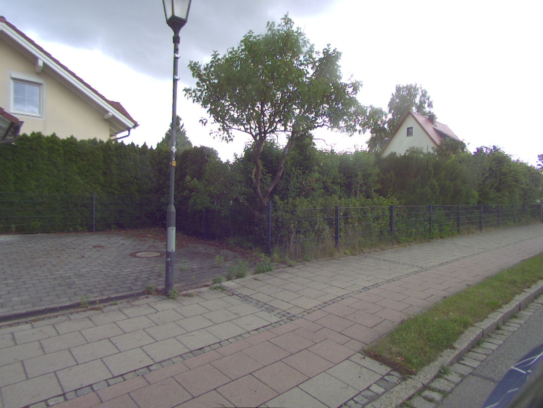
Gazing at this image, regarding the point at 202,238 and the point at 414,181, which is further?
the point at 414,181

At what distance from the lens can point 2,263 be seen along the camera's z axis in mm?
5533

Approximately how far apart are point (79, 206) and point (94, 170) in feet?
3.62

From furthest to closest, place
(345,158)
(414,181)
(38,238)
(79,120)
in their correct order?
(79,120)
(414,181)
(345,158)
(38,238)

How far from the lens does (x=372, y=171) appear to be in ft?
35.9

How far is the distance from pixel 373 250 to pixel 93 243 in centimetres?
673

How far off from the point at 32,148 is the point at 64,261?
186 inches

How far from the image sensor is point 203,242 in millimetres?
8433

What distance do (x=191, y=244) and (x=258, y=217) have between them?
70.0 inches

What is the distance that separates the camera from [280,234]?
24.2 ft

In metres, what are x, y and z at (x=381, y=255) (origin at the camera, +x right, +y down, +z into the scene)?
(2.49, 1.13, 7.84)

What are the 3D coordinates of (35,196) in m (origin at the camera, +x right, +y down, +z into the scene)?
(-6.38, -0.21, 8.76)

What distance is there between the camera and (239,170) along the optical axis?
9407mm

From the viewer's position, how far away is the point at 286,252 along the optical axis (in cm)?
705

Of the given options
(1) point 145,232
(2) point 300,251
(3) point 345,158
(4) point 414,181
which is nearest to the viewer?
(2) point 300,251

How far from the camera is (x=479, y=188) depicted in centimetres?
1621

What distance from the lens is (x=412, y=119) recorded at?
1318 inches

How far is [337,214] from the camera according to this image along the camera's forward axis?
869cm

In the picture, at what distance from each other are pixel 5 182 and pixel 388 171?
1165cm

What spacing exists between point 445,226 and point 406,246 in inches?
132

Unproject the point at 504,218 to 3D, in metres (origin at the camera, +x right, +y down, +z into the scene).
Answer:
(11.05, 0.66, 16.77)

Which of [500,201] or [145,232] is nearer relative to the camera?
[145,232]

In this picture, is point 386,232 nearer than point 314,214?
No
